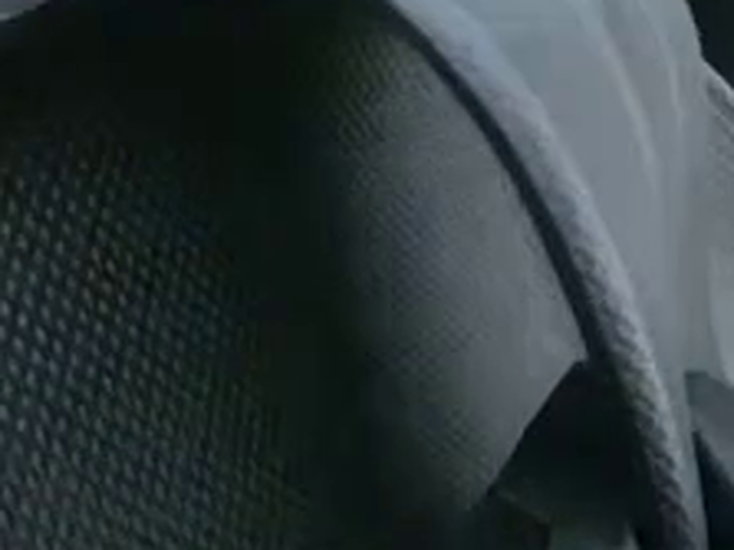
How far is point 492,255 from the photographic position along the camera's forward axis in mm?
145

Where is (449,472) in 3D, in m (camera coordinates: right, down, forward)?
(0.011, 0.026, 0.142)

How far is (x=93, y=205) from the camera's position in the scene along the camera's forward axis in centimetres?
12.5

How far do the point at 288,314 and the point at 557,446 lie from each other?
2.50 inches

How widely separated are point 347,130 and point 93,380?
0.042 metres

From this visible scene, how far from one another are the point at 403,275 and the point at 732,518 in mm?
74

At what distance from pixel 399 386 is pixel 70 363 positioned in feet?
0.133

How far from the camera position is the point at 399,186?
0.460ft

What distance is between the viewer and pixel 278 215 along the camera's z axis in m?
0.138

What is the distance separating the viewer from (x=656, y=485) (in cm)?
7.6

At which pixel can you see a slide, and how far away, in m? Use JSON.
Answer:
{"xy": [93, 278], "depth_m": 0.127}

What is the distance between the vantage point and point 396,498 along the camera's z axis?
14.1cm

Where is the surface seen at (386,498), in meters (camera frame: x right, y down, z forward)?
(0.003, 0.029, 0.141)

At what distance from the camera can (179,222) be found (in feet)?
0.429

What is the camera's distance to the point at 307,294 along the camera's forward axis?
0.463 ft
